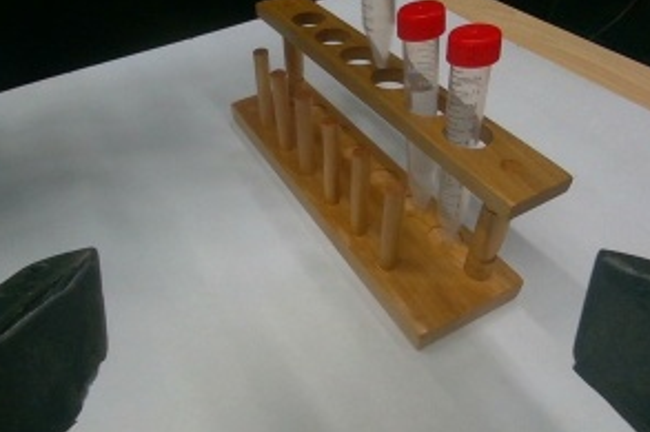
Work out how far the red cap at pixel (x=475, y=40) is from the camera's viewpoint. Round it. It's roughly 19 centimeters from the lens.
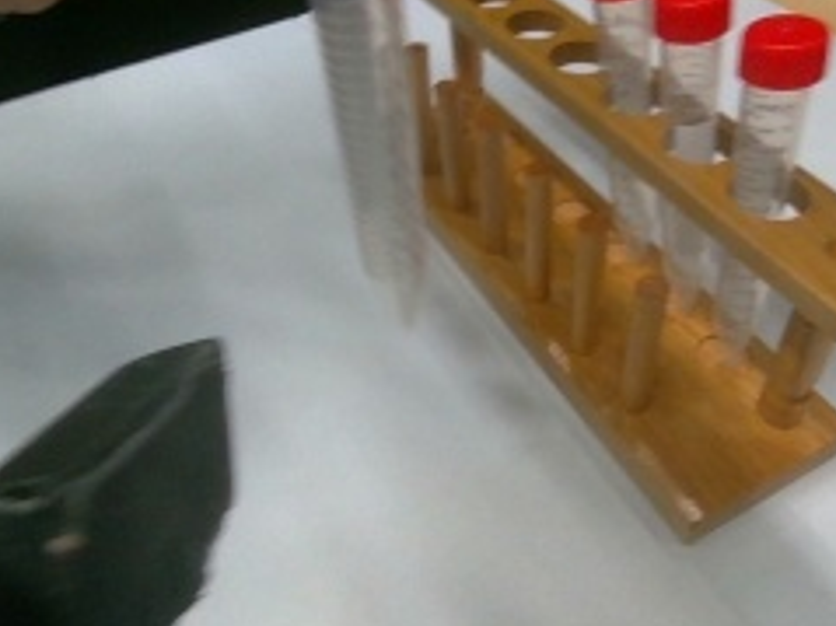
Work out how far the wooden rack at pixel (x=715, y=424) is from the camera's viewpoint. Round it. It's roughly 25 centimeters from the lens.
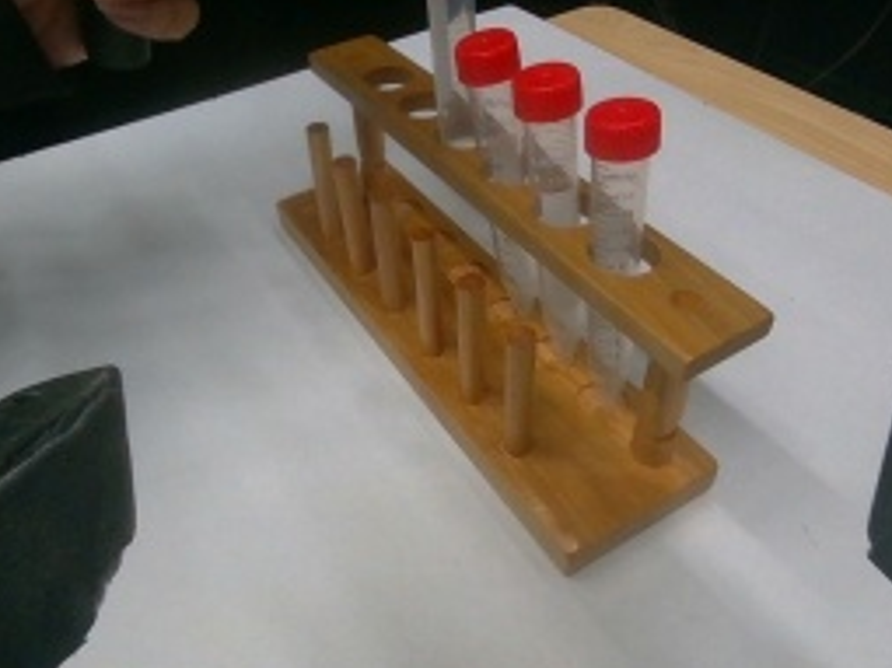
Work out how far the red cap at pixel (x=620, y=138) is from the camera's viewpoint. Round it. It's roughly 21 centimeters from the lens.
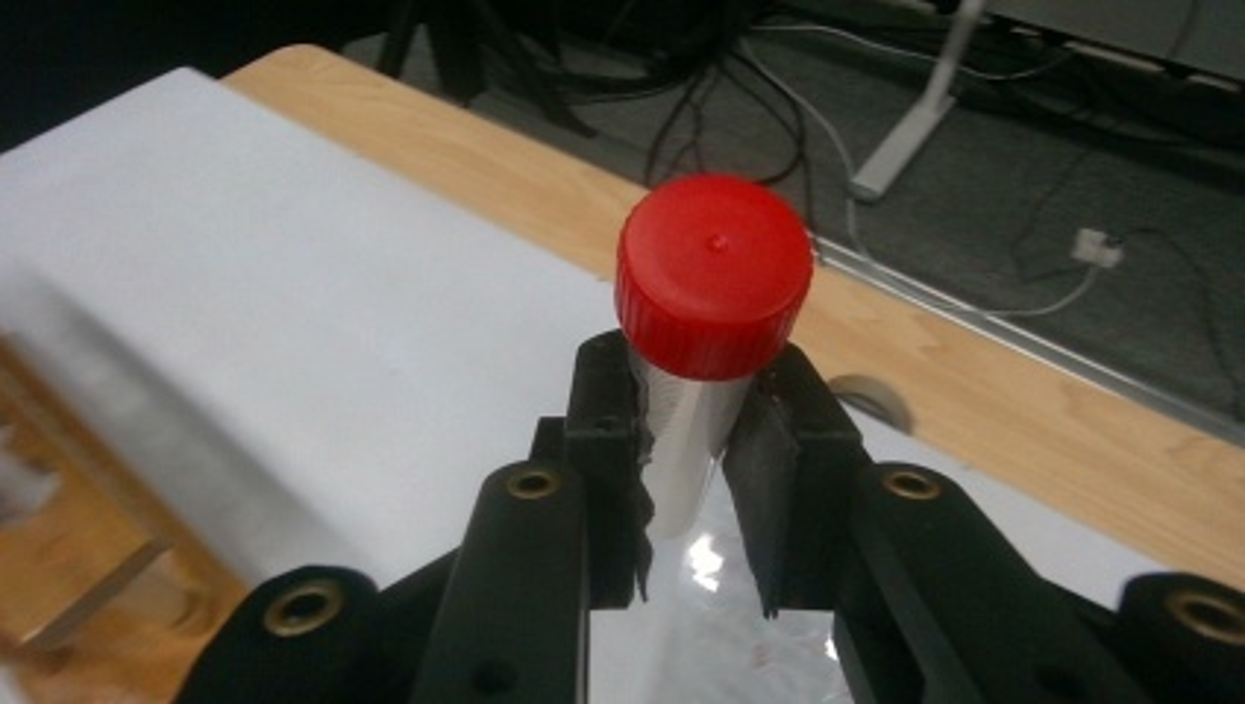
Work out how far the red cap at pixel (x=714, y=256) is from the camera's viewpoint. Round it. It's roughly 5 centimeters from the lens.
